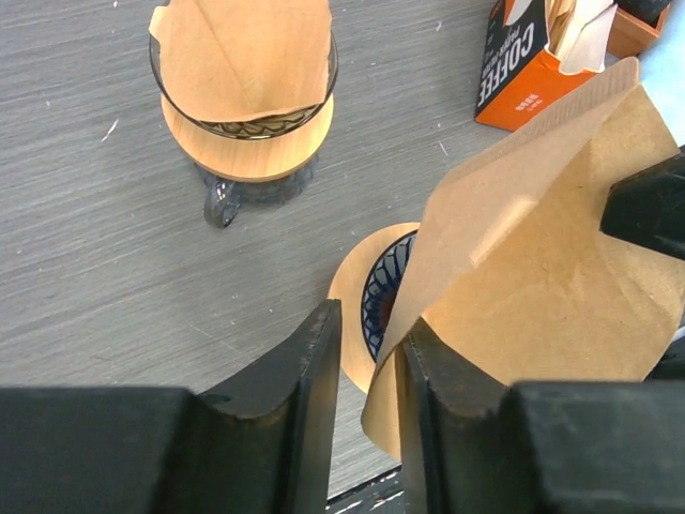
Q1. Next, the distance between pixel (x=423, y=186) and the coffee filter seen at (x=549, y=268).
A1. 33.9 cm

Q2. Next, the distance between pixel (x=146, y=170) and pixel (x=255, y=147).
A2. 14.7 cm

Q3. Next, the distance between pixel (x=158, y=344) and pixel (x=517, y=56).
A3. 39.6 cm

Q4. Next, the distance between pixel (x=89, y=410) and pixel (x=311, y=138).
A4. 31.7 cm

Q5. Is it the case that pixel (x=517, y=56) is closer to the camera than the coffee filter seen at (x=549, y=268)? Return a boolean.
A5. false

